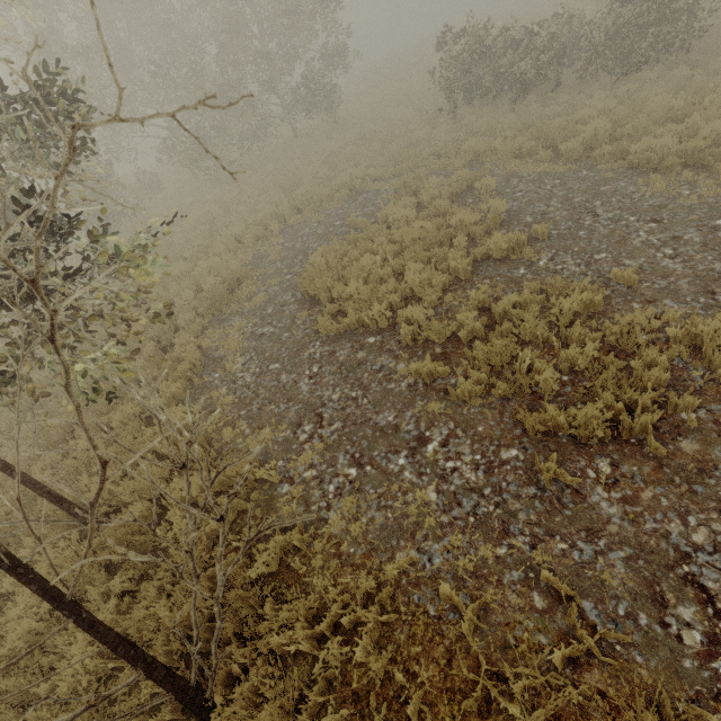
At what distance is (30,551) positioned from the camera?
5.76m

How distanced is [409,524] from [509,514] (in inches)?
47.7

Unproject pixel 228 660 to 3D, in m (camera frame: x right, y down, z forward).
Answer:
(-1.40, 3.17, 3.80)

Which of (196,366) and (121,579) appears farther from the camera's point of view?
(196,366)

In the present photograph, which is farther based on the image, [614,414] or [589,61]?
[589,61]

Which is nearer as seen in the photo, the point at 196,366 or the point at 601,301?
the point at 601,301

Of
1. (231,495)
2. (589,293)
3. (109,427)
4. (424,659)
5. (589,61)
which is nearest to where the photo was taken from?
(231,495)

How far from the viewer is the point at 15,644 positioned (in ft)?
14.1

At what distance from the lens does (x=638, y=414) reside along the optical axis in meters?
4.43

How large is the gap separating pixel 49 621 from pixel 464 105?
2250cm

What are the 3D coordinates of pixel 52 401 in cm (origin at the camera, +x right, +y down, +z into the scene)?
(-770, 103, 901)

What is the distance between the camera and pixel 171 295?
1163cm

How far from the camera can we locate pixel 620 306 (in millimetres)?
6125

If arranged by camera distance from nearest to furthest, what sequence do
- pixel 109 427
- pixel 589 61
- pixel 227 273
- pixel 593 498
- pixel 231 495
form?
pixel 231 495
pixel 593 498
pixel 109 427
pixel 227 273
pixel 589 61

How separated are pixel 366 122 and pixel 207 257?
16.4m

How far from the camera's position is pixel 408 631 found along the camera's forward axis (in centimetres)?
377

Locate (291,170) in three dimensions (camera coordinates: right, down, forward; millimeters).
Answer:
(-3781, -10358, 19672)

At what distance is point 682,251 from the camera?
665 cm

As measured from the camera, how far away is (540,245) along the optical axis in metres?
8.15

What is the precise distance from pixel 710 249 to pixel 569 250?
7.28 ft

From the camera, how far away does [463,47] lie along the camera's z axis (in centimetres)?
1596

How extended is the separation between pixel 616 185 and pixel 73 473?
44.7ft

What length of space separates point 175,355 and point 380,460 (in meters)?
6.25
